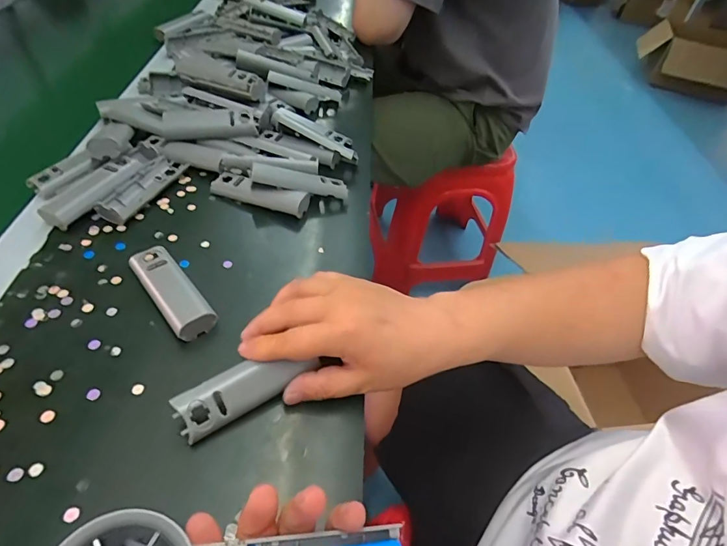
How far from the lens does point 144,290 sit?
371 millimetres

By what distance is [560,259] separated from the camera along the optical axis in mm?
1089

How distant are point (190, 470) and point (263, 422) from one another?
0.179 feet

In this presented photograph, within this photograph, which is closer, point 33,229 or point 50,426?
point 50,426

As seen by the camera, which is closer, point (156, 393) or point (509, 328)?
point (156, 393)

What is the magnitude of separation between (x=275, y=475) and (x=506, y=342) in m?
0.204

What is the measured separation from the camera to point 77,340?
336 millimetres

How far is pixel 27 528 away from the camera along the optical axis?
0.828ft

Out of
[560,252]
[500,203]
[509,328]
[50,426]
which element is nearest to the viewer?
[50,426]

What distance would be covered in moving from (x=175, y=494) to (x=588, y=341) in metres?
0.340

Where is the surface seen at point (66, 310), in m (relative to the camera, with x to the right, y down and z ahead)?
(-0.245, 0.031, 0.354)

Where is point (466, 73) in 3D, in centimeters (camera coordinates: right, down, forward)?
(21.5, -41.5, 89.8)

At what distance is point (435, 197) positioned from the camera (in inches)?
46.15

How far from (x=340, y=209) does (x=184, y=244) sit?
170mm

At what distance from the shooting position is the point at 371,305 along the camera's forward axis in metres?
0.311

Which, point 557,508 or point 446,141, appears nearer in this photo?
point 557,508

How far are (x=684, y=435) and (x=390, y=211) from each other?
4.378ft

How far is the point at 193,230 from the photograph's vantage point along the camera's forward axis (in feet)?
1.408

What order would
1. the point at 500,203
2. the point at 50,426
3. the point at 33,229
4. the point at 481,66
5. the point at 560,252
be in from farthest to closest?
the point at 500,203 > the point at 560,252 > the point at 481,66 > the point at 33,229 > the point at 50,426

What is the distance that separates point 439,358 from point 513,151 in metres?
0.952

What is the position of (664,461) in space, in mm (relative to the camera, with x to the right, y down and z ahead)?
(204, 128, 292)

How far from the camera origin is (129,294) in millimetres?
368

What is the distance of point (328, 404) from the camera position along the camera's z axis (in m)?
0.315
